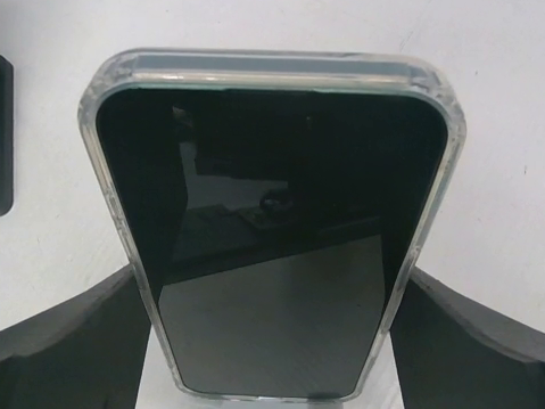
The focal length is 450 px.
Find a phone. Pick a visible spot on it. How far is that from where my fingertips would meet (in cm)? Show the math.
Where the fingertips would meet: at (271, 269), depth: about 14.9 cm
Phone: at (272, 182), depth: about 9.2 cm
Ahead = object depth - fingertip depth = 9.2 - 14.9 = -5.7 cm
Right of the fingertips: about 0.1 cm
Down from the fingertips: about -2.5 cm
Straight-line distance = sqrt(ahead^2 + right^2 + down^2) = sqrt((-5.7)^2 + 0.1^2 + (-2.5)^2) = 6.2 cm
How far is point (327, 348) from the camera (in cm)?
14.2
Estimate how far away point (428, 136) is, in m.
0.081
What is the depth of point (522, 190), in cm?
25.9
